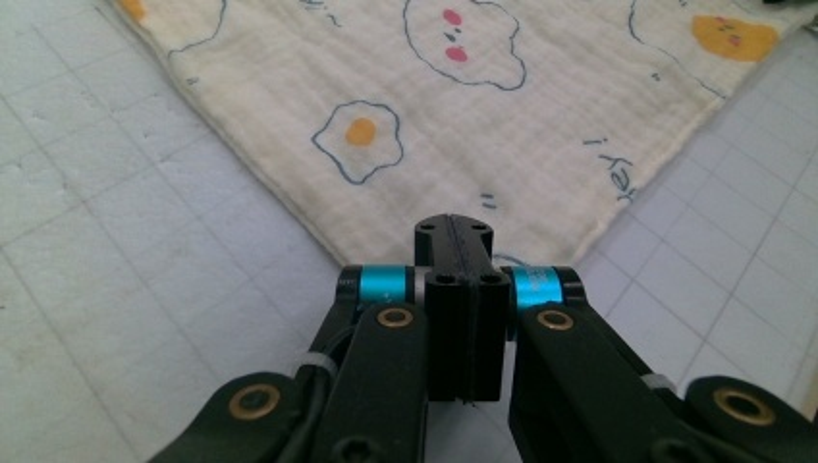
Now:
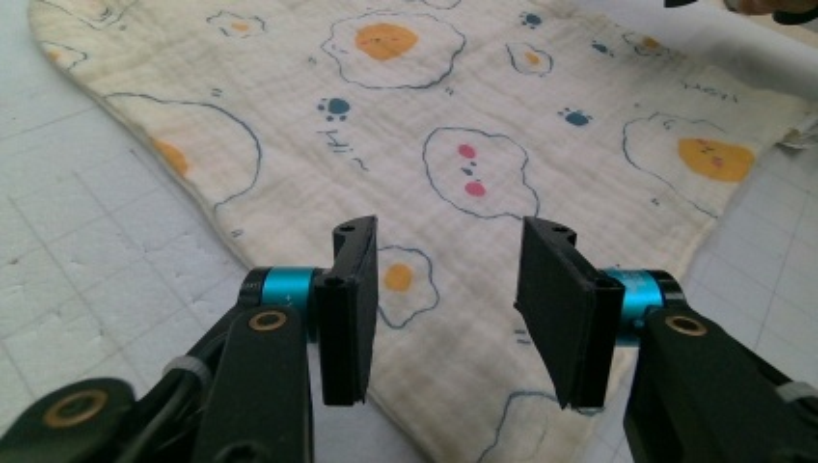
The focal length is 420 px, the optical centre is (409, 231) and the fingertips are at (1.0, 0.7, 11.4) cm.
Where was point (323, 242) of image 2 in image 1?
[285, 100]
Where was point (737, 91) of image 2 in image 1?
out of view
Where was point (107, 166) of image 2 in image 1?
[69, 23]
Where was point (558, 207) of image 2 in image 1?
[546, 79]
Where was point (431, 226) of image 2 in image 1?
[402, 82]
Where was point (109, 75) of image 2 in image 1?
out of view
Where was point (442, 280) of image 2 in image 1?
[409, 138]
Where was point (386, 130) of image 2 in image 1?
out of view
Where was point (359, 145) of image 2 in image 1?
[334, 3]
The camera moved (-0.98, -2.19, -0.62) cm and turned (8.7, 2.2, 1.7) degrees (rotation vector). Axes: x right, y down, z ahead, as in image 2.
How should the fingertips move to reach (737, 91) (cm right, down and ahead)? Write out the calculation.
Match in image 1: out of view, so can't triangulate
Depth by eye ≈ 26.0 cm
Right of the camera ≈ 20.6 cm
Down from the camera ≈ -8.8 cm
Offset = (right, down, depth) − fingertips = (20.6, -8.8, 26.0) − (1.0, 0.7, 11.4) = (19.6, -9.5, 14.6) cm
Between the fingers? no
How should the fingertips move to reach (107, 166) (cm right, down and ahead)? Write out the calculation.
Match in image 1: (69, 23)
Lens distortion: small
With the camera's turn undone = (69, 23) rotated by (-8.7, -2.2, -1.7) degrees = (58, 102)
Disparity in y = 102 − 166 = -64 px
Pixels from centre = 102 − 231 = -129 px
Depth = (focal length × move down − pixels from centre × move ahead) ÷ disparity = (420 × (-2.19) − (-129) × (-0.62)) ÷ (-64) = (-919.8 − 79.98) ÷ (-64) = -999.78 ÷ (-64) = 15.6 cm
Right of the camera = (x − centre x) × depth ÷ focal length = (107 − 409) × 15.6 ÷ 420 = -11.2 cm
Down from the camera = (y − centre y) × depth ÷ focal length = (166 − 231) × 15.6 ÷ 420 = -2.4 cm
Offset = (right, down, depth) − fingertips = (-11.2, -2.4, 15.6) − (1.0, 0.7, 11.4) = (-12.2, -3.1, 4.2) cm
Between the fingers? no
